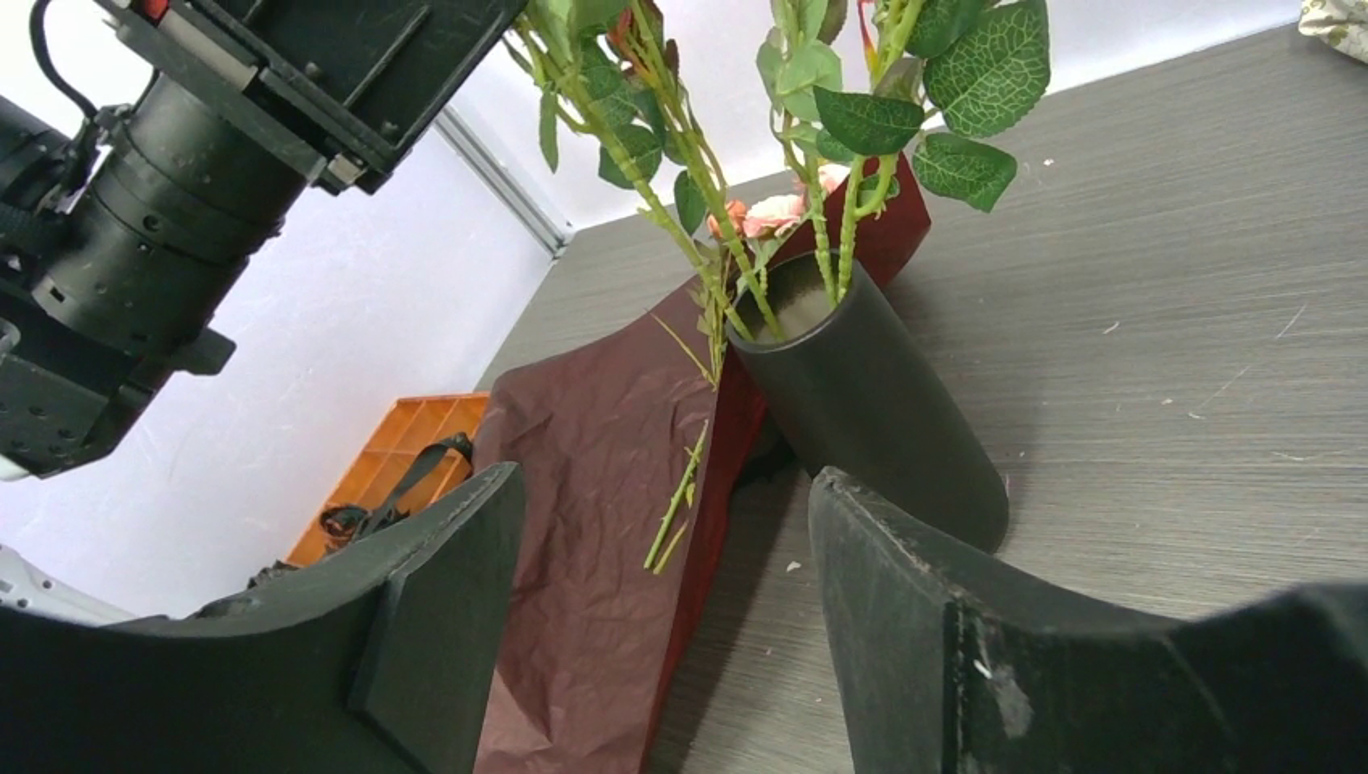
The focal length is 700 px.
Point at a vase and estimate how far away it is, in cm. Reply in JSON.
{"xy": [867, 415], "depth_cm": 33.7}
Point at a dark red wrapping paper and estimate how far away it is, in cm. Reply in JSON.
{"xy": [596, 415], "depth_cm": 74.1}
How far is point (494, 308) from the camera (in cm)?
111.9
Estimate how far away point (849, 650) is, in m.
0.117
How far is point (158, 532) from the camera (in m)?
0.775
